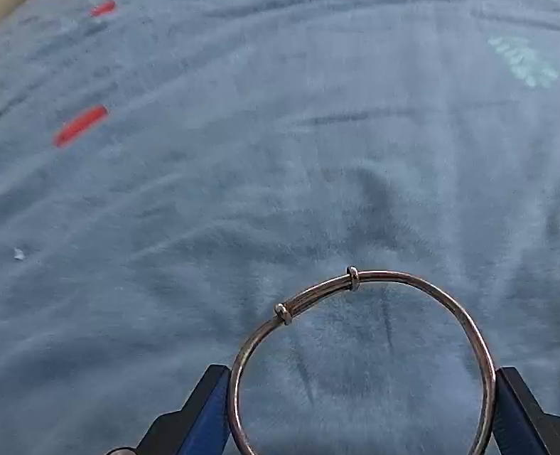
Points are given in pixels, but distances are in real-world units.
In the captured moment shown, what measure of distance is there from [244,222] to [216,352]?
65 mm

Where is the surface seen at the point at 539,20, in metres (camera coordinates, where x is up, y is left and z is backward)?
(0.229, -0.263, -0.369)

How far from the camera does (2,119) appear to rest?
0.36m

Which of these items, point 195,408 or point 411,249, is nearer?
point 195,408

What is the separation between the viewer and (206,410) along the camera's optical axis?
0.318 feet

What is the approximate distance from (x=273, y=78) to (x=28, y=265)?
20.1 centimetres

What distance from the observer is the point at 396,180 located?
0.685 feet

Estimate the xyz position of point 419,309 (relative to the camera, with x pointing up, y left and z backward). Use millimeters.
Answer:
(-32, -53, -160)

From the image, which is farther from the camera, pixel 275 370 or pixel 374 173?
pixel 374 173

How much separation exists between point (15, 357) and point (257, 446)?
12.2 cm

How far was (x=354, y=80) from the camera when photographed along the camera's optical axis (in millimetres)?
285

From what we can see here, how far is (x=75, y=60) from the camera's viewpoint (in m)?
0.41

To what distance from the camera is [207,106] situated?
0.933 feet

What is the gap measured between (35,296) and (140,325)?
6.8 cm

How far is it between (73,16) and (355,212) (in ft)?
2.02

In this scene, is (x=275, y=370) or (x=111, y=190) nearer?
(x=275, y=370)

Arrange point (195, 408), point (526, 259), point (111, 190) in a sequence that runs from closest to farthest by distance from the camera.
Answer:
1. point (195, 408)
2. point (526, 259)
3. point (111, 190)

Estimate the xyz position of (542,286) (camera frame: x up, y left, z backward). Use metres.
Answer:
(-0.024, -0.107, -0.155)

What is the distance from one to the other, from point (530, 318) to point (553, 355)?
18 mm

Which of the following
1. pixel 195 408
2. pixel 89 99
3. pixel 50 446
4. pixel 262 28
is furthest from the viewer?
pixel 262 28

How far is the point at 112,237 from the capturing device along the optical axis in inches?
8.32

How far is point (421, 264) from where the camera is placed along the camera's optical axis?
17.3 centimetres

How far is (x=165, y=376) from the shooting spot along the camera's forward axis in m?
0.16
